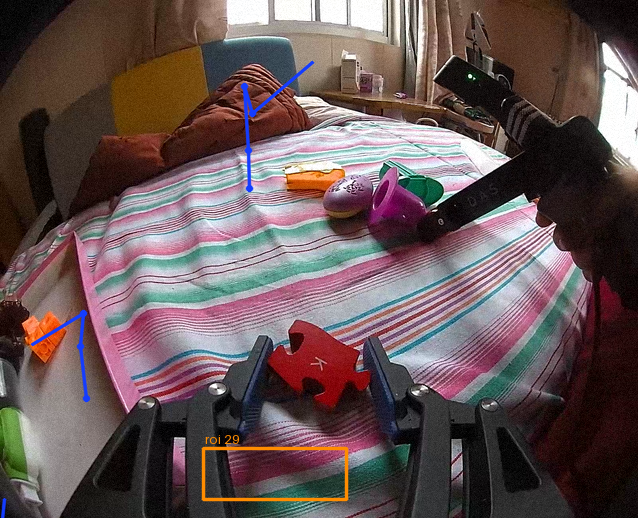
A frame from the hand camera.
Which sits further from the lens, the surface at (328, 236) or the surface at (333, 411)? The surface at (328, 236).
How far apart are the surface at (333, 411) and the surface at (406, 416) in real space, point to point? Approximately 4.4 cm.
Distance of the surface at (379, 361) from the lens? Approximately 9.6 cm.
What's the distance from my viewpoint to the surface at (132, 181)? Approximately 30.2 cm.
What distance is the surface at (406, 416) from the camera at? Approximately 6.8 cm.
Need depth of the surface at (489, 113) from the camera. Approximately 9.4 cm.
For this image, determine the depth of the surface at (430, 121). Approximately 83.5 cm.
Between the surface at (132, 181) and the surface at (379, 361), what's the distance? Approximately 44.2 cm.
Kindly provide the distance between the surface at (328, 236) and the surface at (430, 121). Approximately 104.2 cm.
